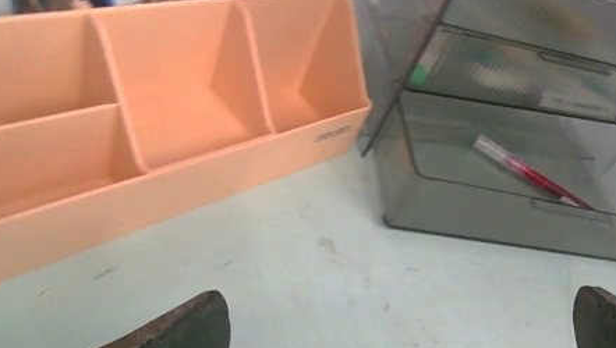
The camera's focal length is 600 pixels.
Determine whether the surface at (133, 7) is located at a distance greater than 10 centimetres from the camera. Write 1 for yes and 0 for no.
1

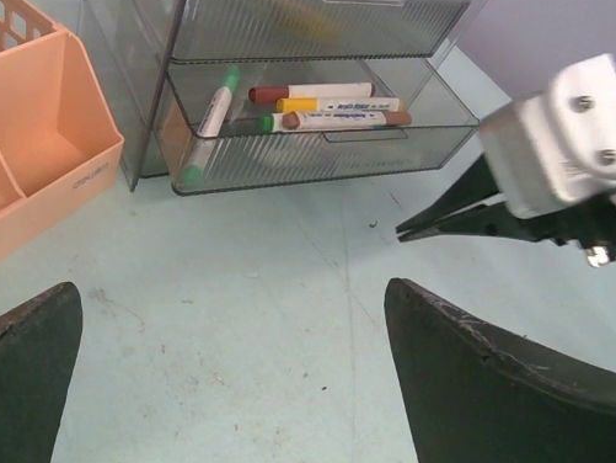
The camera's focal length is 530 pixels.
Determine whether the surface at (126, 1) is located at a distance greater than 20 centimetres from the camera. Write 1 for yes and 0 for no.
1

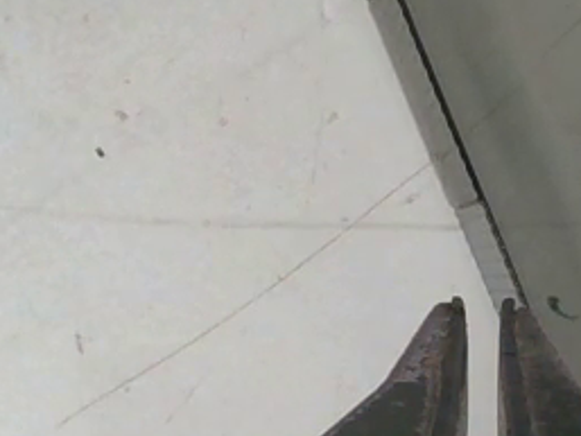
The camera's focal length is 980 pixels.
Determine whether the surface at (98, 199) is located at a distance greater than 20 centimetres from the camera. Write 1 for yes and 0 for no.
1

